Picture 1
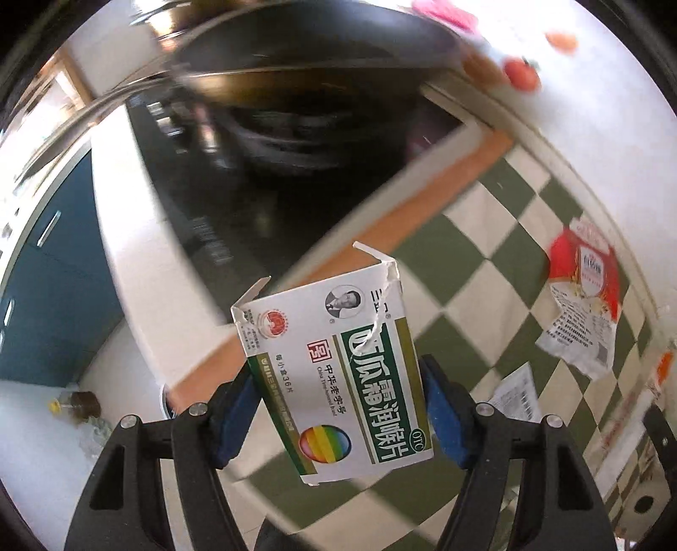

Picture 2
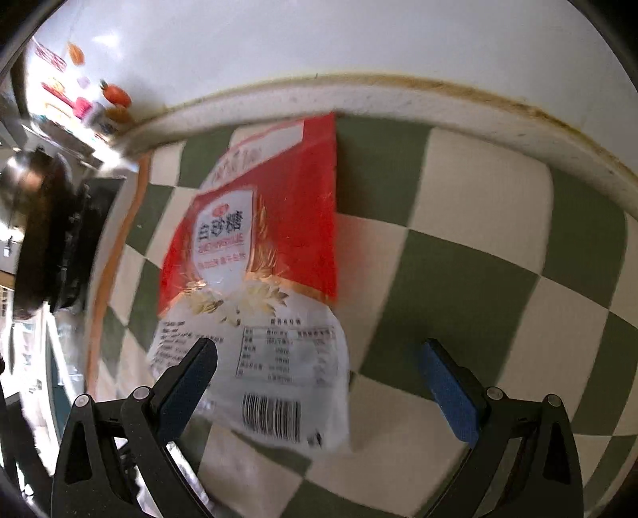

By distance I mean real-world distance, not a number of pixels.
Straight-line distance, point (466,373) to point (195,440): 7.7 inches.
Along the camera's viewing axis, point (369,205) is 5.5 inches out.
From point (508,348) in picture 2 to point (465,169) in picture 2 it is 4.3 inches.
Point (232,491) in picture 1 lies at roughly 7.1 inches from the camera.
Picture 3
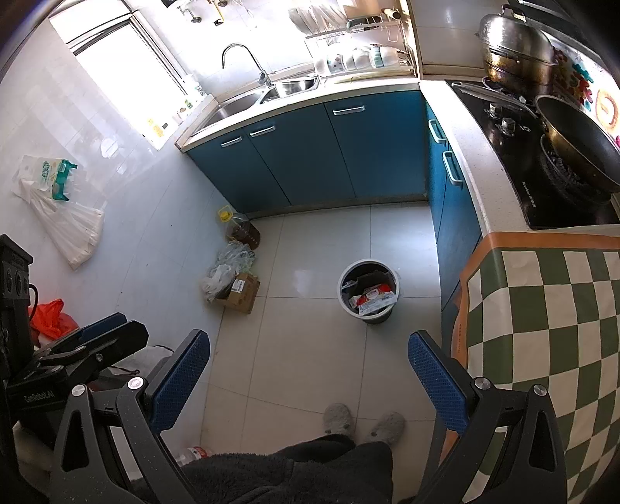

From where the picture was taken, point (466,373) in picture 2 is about 2.9 inches away.
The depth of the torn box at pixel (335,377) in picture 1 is 3.9 inches.
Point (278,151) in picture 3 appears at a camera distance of 42.7 inches.
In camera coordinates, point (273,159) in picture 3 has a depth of 44.9 inches.
